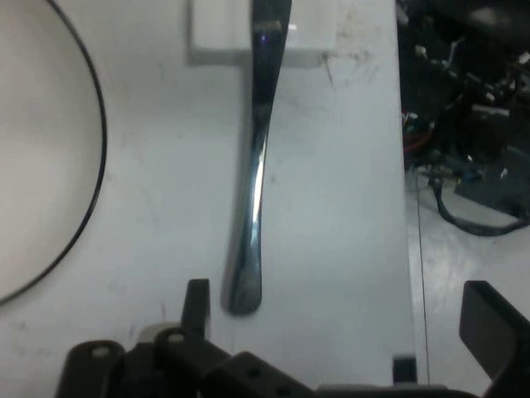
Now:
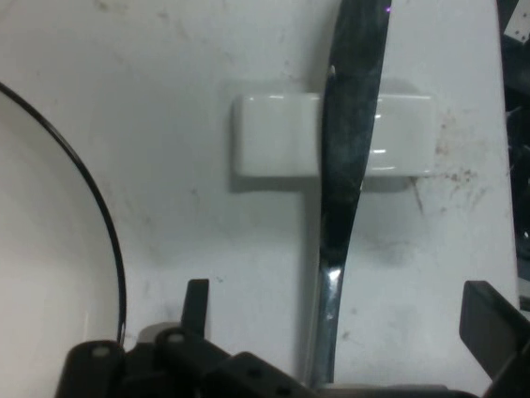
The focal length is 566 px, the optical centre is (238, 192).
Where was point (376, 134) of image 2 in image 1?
[293, 16]
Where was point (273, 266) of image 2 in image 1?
[219, 123]
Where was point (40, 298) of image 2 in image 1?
[43, 144]
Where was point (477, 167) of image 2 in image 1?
[374, 49]
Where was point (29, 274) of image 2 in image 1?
[34, 124]
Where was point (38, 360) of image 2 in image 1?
[42, 191]
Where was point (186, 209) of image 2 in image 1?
[153, 78]
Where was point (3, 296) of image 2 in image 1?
[14, 141]
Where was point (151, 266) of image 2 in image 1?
[126, 121]
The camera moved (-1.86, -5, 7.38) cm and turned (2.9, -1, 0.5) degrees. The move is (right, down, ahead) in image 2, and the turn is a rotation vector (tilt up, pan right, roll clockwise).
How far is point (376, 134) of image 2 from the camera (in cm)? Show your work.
Match in image 1: (293, 16)
Lens distortion: small
With the camera's turn undone = (293, 16) rotated by (-2.9, 1, -0.5) degrees = (301, 46)
Shift in y = 46 - 134 = -88 px
Pixels from centre = 46 - 192 = -146 px
Depth = (focal length * move down - pixels from centre * move ahead) / shift = (566 * (-5) - (-146) * 7.38) / (-88) = (-2830 - (-1077.48)) / (-88) = -1752.52 / (-88) = 19.9 cm
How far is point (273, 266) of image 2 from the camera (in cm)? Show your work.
Match in image 1: (219, 123)
Lens distortion: small
With the camera's turn undone = (219, 123) rotated by (-2.9, 1, -0.5) degrees = (228, 152)
Shift in y = 152 - 266 = -114 px
Pixels from centre = 152 - 192 = -40 px
Depth = (focal length * move down - pixels from centre * move ahead) / shift = (566 * (-5) - (-40) * 7.38) / (-114) = (-2830 - (-295.2)) / (-114) = -2534.8 / (-114) = 22.2 cm
